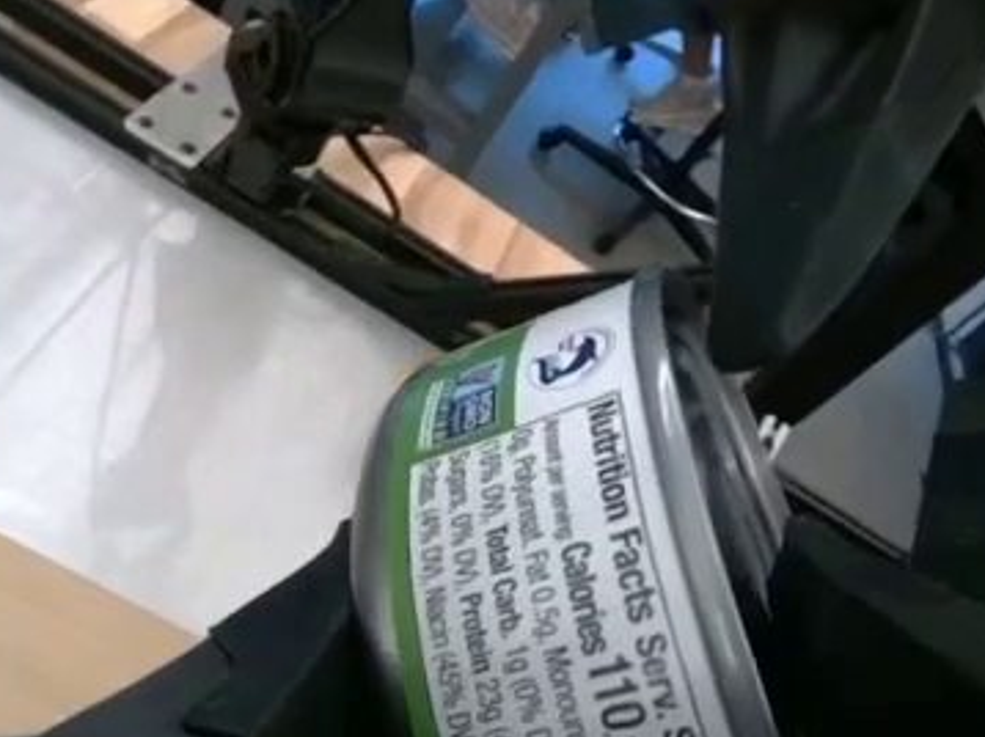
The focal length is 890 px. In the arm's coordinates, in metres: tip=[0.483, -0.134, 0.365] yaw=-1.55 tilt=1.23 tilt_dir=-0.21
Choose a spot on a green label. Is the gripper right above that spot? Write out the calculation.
Green label: pixel (548, 628)
Spot straight below the gripper: (583, 568)
Offset right in the image: about -0.017 m
Offset up in the image: about -0.024 m
Image right, in the arm's axes = (cos(yaw), sin(yaw)) = (cos(-1.55), sin(-1.55)) = (0.021, -1.000)
Image up, in the arm's axes = (-sin(yaw), cos(yaw)) = (1.000, 0.021)
Move = offset right * image right + offset up * image up = -0.017 * (0.021, -1.000) + (-0.024) * (1.000, 0.021) = (-0.024, 0.016) m
Target = tip + move = (0.483, -0.134) + (-0.024, 0.016) = (0.459, -0.118) m
Length of the move = sqrt((-0.024)^2 + 0.016^2) = 0.029 m
Lined up (within 0.02 m)? 0.029 >= 0.02, so no
